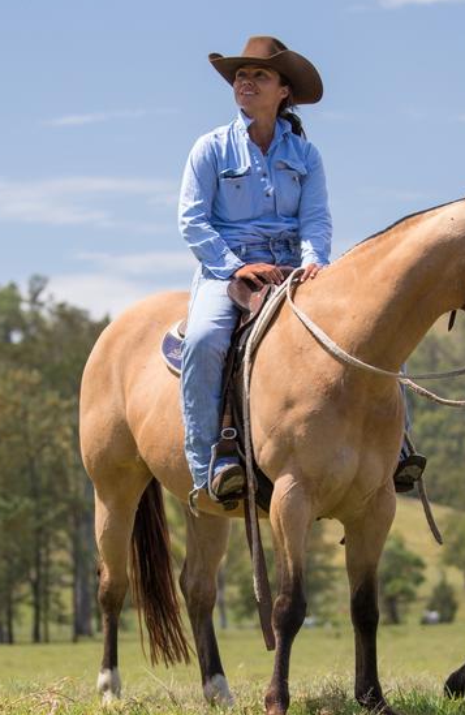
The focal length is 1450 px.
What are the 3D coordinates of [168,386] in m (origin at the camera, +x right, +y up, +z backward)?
(-0.45, -0.20, -10.37)

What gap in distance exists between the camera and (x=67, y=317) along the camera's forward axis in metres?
67.3

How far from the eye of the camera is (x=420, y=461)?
367 inches

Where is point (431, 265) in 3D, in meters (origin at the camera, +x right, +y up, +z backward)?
(1.15, 0.53, -8.43)

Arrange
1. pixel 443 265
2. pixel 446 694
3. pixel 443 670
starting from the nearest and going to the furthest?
pixel 443 265 → pixel 446 694 → pixel 443 670

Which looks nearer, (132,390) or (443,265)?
(443,265)

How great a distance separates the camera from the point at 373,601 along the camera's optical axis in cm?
924

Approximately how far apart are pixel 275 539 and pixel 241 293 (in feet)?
5.55

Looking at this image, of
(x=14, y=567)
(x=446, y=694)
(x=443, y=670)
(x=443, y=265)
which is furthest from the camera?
(x=14, y=567)

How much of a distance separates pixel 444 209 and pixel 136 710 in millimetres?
3640

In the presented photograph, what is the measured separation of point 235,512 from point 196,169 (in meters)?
2.31

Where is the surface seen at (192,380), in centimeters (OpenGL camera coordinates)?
(-26, -15, -932)

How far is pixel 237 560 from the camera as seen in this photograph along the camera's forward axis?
70064mm

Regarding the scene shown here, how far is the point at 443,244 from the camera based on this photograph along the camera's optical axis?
8.39m

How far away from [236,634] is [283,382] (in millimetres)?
41596

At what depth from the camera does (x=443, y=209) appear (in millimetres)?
8558

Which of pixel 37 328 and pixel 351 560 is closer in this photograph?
pixel 351 560

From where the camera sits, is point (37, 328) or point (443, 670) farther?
point (37, 328)

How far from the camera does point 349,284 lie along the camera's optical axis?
29.0ft

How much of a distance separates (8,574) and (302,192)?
173 ft

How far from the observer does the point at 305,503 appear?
850 centimetres

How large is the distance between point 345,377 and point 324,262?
53.3 inches

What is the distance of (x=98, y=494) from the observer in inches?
455
